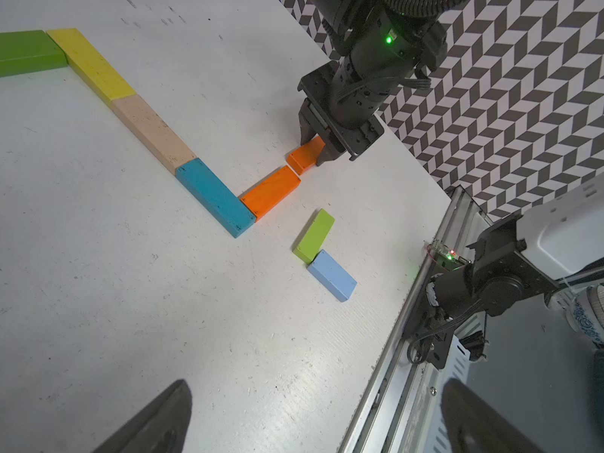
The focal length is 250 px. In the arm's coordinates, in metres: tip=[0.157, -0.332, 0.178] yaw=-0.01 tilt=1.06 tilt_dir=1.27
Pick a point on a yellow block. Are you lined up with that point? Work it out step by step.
Yellow block: at (85, 60)
Spot straight below the gripper: (220, 391)
Gap right in the picture ~ -0.187 m
Gap up in the picture ~ 0.279 m
Picture right, in the arm's axes = (cos(yaw), sin(yaw)) = (cos(-0.01), sin(-0.01)) = (1.000, -0.010)
Picture up, in the arm's axes = (-sin(yaw), cos(yaw)) = (0.010, 1.000)
Move = gap right * picture right + gap up * picture up = -0.187 * (1.000, -0.010) + 0.279 * (0.010, 1.000) = (-0.184, 0.281) m
Target = tip + move = (0.157, -0.332) + (-0.184, 0.281) = (-0.027, -0.051) m
Distance to move = sqrt((-0.184)**2 + 0.281**2) = 0.336 m
Lined up (within 0.02 m)? 0.336 >= 0.02, so no
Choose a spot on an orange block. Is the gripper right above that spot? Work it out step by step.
Orange block: at (279, 184)
Spot straight below the gripper: (220, 391)
Gap right in the picture ~ 0.038 m
Gap up in the picture ~ 0.219 m
Picture right, in the arm's axes = (cos(yaw), sin(yaw)) = (cos(-0.01), sin(-0.01)) = (1.000, -0.010)
Picture up, in the arm's axes = (-sin(yaw), cos(yaw)) = (0.010, 1.000)
Move = gap right * picture right + gap up * picture up = 0.038 * (1.000, -0.010) + 0.219 * (0.010, 1.000) = (0.040, 0.219) m
Target = tip + move = (0.157, -0.332) + (0.040, 0.219) = (0.197, -0.113) m
Distance to move = sqrt(0.040**2 + 0.219**2) = 0.223 m
Lined up (within 0.02 m)? 0.223 >= 0.02, so no
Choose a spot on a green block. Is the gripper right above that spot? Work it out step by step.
Green block: at (17, 52)
Spot straight below the gripper: (220, 391)
Gap right in the picture ~ -0.228 m
Gap up in the picture ~ 0.254 m
Picture right, in the arm's axes = (cos(yaw), sin(yaw)) = (cos(-0.01), sin(-0.01)) = (1.000, -0.010)
Picture up, in the arm's axes = (-sin(yaw), cos(yaw)) = (0.010, 1.000)
Move = gap right * picture right + gap up * picture up = -0.228 * (1.000, -0.010) + 0.254 * (0.010, 1.000) = (-0.225, 0.256) m
Target = tip + move = (0.157, -0.332) + (-0.225, 0.256) = (-0.068, -0.076) m
Distance to move = sqrt((-0.225)**2 + 0.256**2) = 0.341 m
Lined up (within 0.02 m)? 0.341 >= 0.02, so no
